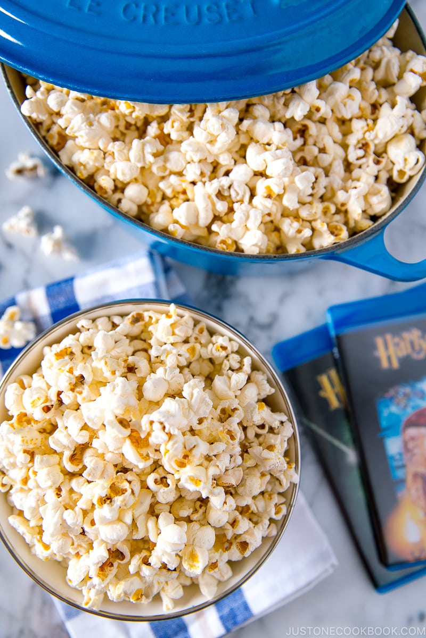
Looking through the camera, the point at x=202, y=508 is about 44.9 centimetres away.
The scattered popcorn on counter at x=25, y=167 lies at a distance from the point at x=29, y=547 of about 26.1 centimetres.
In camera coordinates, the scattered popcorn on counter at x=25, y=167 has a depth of 55.1 centimetres.
